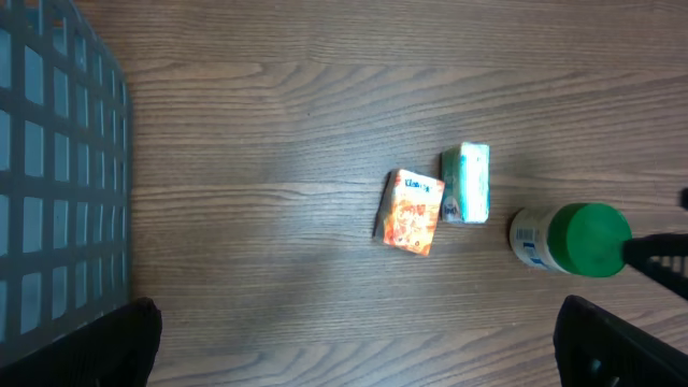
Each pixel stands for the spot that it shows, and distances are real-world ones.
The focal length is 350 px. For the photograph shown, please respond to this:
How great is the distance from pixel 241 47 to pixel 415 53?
183 mm

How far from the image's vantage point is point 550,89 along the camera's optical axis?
39.9 cm

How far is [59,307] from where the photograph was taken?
194mm

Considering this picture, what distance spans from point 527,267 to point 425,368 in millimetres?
155

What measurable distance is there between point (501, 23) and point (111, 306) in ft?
1.558

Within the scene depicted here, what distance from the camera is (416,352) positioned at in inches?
13.98

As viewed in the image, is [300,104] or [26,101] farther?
[300,104]

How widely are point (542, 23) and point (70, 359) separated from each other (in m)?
0.497

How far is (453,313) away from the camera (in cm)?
36.4

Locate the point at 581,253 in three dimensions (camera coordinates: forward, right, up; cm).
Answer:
(29.5, 20.1, -5.0)

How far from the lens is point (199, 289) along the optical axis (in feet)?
1.078

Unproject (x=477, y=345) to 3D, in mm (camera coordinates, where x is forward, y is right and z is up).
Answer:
(365, 139, -159)

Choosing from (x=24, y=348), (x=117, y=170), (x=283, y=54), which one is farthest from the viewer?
(x=283, y=54)

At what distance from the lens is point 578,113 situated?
402mm

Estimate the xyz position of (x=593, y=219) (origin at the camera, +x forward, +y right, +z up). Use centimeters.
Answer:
(29.8, 21.3, -2.2)

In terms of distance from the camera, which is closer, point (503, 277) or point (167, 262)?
point (167, 262)

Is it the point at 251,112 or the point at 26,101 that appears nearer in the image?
the point at 26,101

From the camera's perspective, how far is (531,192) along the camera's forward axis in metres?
0.386

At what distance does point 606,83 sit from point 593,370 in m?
0.448

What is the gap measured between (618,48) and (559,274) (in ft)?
0.924

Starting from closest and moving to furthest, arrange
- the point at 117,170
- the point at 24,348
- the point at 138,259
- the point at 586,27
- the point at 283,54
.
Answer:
the point at 24,348, the point at 117,170, the point at 138,259, the point at 283,54, the point at 586,27

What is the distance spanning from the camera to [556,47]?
15.89 inches

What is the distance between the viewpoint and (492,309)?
37.0 centimetres
